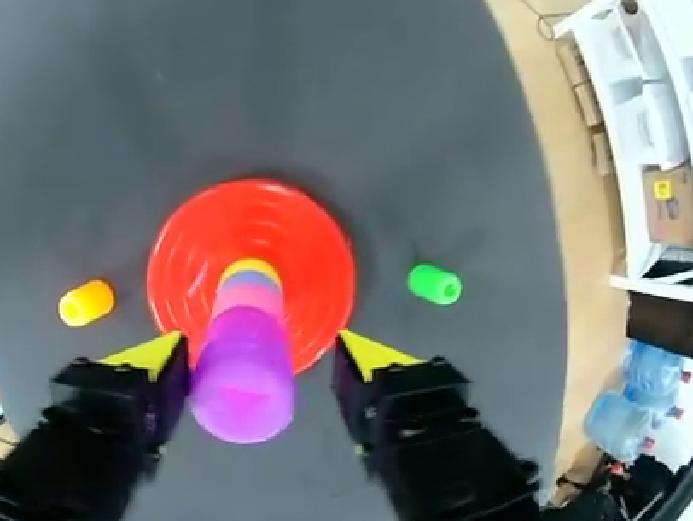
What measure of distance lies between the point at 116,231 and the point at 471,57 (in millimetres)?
386

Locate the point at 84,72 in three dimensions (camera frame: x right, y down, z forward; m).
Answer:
(-0.241, -0.173, 0.238)

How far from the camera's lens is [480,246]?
0.34 metres

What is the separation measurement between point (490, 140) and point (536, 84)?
1.11 m

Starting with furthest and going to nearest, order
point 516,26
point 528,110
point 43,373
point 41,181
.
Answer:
point 516,26 → point 528,110 → point 43,373 → point 41,181

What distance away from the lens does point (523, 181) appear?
34.6cm

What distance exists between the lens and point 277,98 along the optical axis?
0.28 metres

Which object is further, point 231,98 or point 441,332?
point 441,332

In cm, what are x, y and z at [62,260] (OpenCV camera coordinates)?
(-25.9, 0.9, 26.0)

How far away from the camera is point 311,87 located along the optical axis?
0.29 metres

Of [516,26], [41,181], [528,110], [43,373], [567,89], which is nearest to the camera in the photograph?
[41,181]

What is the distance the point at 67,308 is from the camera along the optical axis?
217 mm

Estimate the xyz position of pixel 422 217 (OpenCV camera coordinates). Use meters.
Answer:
(0.070, -0.037, 0.326)

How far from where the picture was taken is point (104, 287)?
0.26m

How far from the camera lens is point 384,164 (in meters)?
0.31

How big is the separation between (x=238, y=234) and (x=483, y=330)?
0.26 meters

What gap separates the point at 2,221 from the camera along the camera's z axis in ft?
0.78

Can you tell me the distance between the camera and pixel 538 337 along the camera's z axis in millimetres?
378

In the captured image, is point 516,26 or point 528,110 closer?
point 528,110

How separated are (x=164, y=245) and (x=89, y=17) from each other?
0.827ft

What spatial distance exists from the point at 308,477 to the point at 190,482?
12.6 centimetres

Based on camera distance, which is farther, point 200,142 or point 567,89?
point 567,89

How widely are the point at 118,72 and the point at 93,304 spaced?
0.697 feet
